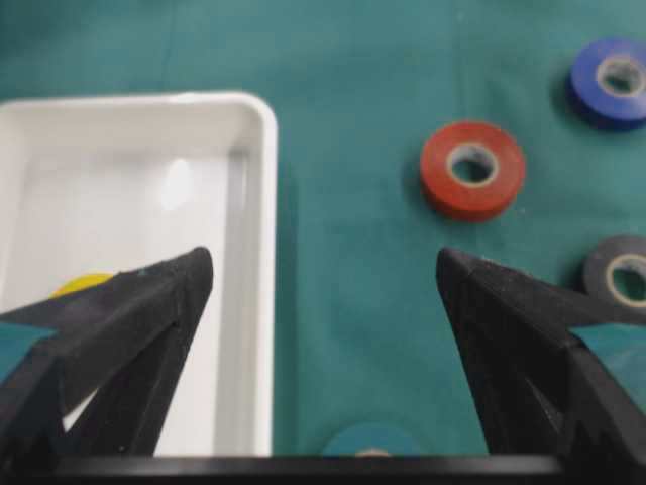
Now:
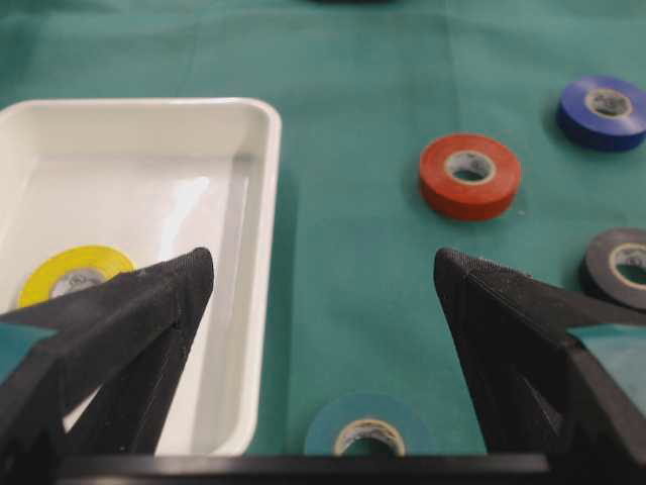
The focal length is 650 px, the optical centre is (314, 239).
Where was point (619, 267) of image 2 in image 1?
[616, 280]
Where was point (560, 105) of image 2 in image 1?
[570, 80]
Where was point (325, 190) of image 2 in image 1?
[325, 189]
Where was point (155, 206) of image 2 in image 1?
[155, 213]
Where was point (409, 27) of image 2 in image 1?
out of view
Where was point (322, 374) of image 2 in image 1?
[327, 397]
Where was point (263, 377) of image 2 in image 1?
[272, 402]
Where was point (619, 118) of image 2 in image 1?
[630, 97]
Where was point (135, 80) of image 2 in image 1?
[121, 54]
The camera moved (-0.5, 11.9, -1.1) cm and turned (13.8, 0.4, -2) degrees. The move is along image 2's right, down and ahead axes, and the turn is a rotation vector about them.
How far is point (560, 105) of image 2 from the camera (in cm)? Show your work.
Match in image 1: (570, 80)
Lens distortion: small
With the camera's turn undone = (570, 80) rotated by (-13.8, -0.4, 2) degrees = (560, 248)
Disparity in y = 248 - 105 = 143 px
Pixels from centre = 248 - 239 = 9 px
Depth = (focal length · move down - pixels from centre · move ahead) / disparity = (650 · 11.9 - 9 · (-1.1)) / 143 = (7735 - (-9.9)) / 143 = 7744.9 / 143 = 54.2 cm
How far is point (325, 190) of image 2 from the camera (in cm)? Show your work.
Match in image 1: (325, 189)
Lens distortion: small
With the camera's turn undone = (325, 189) rotated by (-13.8, -0.4, 2) degrees = (320, 347)
Disparity in y = 347 - 190 = 157 px
Pixels from centre = 347 - 239 = 108 px
Depth = (focal length · move down - pixels from centre · move ahead) / disparity = (650 · 11.9 - 108 · (-1.1)) / 157 = (7735 - (-118.8)) / 157 = 7853.8 / 157 = 50.0 cm
